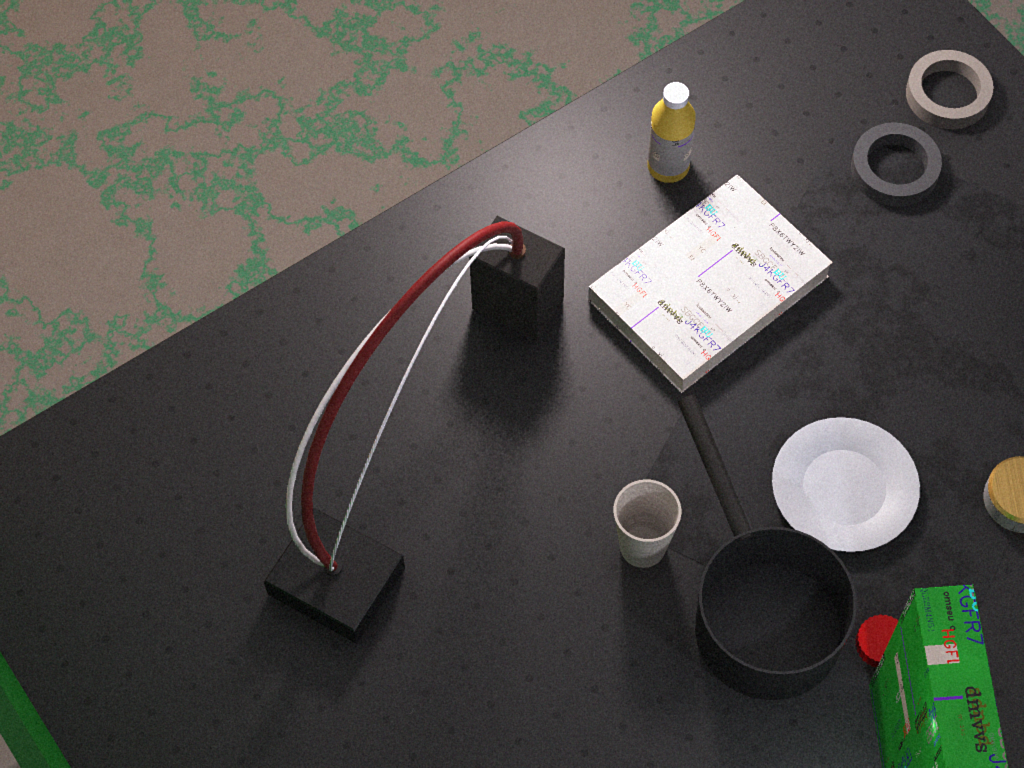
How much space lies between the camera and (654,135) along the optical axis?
2437 mm

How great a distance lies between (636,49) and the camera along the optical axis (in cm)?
373.6

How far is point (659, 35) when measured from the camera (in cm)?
375.1

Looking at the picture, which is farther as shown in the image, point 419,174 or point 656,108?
point 419,174

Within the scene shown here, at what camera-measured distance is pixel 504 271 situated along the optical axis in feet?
7.552

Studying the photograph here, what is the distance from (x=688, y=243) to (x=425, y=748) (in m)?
0.696

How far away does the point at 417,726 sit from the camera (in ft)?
7.170

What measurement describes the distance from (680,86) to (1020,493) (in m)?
0.624

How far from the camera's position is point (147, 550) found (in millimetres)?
2285

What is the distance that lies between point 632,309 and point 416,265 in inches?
10.96

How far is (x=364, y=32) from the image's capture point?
3.761 m

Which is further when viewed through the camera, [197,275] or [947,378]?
[197,275]

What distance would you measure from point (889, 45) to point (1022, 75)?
0.574 feet

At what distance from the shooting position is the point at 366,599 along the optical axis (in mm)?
2207

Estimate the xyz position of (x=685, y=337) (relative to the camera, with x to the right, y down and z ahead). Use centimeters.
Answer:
(20.7, -5.5, 236.4)

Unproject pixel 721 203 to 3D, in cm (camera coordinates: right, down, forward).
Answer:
(25.8, -22.3, 245.0)

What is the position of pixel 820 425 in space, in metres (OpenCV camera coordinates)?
(0.362, 0.049, 2.332)

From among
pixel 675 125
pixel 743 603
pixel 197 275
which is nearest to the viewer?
pixel 743 603

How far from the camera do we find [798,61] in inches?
102.02

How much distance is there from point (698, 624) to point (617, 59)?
69.77 inches

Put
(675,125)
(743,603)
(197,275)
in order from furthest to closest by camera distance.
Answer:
(197,275), (675,125), (743,603)

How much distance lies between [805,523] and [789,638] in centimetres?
13.9
